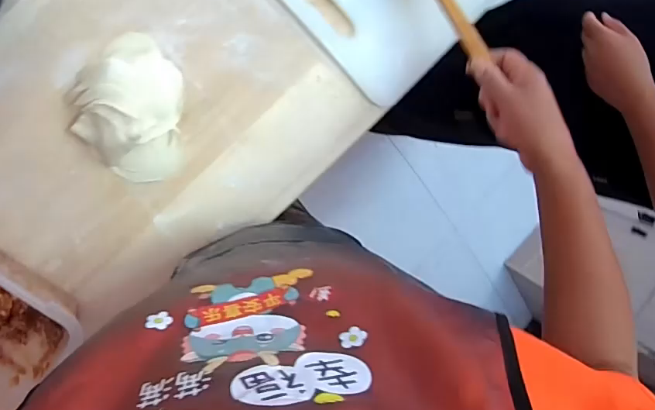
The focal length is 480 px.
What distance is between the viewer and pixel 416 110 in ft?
2.958

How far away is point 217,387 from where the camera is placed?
230 mm

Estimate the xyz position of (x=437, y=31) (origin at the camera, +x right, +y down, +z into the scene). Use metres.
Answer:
(0.135, -0.196, 0.520)

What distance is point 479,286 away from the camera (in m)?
1.565

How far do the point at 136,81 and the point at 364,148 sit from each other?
1.144m

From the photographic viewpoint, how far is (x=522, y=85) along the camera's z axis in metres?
0.424

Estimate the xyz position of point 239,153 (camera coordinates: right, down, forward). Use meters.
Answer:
(-0.096, -0.056, 0.511)

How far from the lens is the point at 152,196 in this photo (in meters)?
0.494

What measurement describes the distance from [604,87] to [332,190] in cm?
97.9

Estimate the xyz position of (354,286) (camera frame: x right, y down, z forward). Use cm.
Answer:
(2.0, 5.6, 32.8)

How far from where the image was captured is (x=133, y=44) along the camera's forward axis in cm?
44.4

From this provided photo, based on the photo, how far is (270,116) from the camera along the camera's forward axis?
510mm

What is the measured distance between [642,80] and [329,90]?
1.211 feet

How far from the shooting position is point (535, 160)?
414 mm

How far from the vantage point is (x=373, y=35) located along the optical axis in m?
0.507
